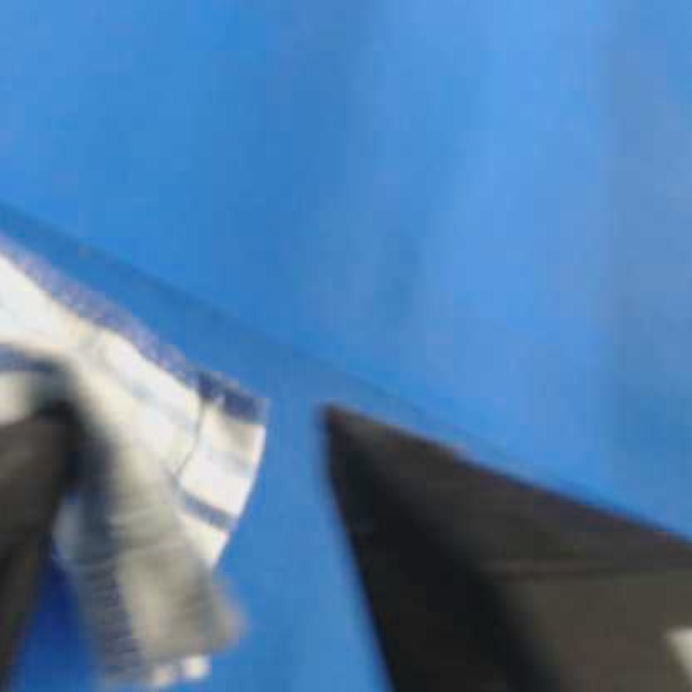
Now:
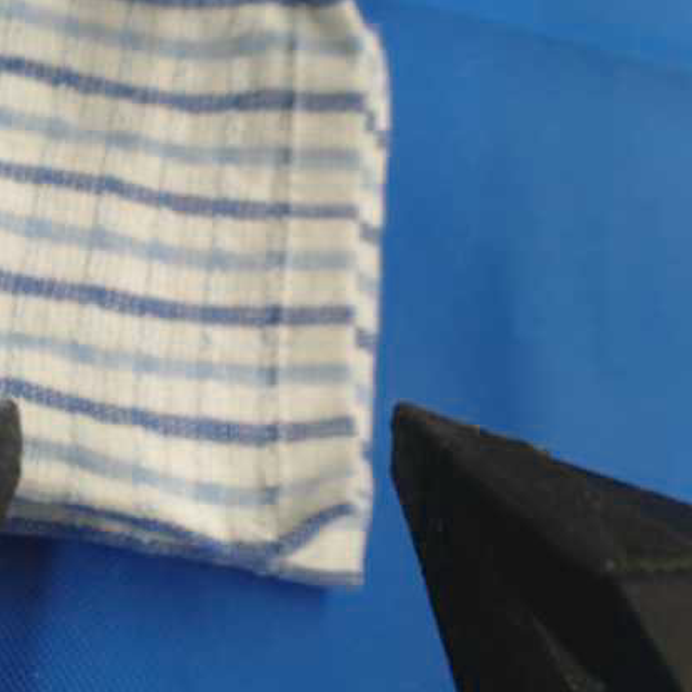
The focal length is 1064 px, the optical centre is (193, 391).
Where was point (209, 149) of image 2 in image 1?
hidden
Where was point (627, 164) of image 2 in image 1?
hidden
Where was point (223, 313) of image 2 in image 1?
hidden
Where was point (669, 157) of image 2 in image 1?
hidden
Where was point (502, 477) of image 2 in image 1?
on the gripper
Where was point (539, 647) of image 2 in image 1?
on the gripper
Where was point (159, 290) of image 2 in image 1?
out of view
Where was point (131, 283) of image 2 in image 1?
out of view
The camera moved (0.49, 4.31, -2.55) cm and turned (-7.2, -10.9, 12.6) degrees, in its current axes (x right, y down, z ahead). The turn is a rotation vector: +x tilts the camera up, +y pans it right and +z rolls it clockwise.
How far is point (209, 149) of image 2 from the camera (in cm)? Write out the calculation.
In image 1: hidden, so can't triangulate
Depth by eye ~ 24.6 cm
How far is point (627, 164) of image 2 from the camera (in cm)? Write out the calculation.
In image 1: hidden, so can't triangulate
Depth by eye ~ 27.7 cm
